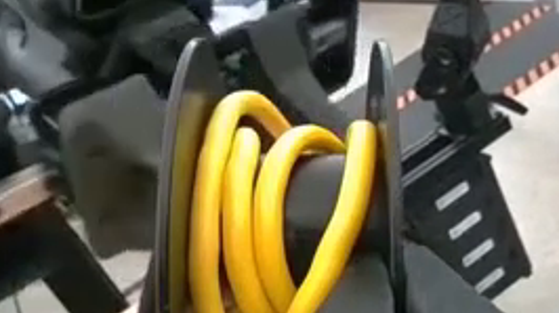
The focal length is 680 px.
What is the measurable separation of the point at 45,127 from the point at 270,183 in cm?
11.8

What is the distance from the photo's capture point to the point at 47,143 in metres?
0.210

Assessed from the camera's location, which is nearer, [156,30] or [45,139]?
[45,139]

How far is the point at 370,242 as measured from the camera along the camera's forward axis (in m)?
0.104

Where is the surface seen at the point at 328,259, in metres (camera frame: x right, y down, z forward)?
(0.007, 0.015, 0.101)

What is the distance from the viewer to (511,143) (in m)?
2.238

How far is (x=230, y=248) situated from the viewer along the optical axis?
0.111 m

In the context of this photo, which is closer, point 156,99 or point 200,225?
point 200,225

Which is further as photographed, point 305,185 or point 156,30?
point 156,30

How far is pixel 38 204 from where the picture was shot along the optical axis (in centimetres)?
21.4

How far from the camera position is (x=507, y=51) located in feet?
9.148

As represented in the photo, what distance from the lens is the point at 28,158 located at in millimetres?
210

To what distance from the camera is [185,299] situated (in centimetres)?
11.2

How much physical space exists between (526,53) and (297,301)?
9.162 ft

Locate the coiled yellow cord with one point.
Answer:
(255, 230)

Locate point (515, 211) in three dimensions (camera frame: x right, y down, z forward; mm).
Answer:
(677, 157, 1901)

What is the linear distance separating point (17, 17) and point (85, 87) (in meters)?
0.046

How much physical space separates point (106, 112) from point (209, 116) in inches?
3.29
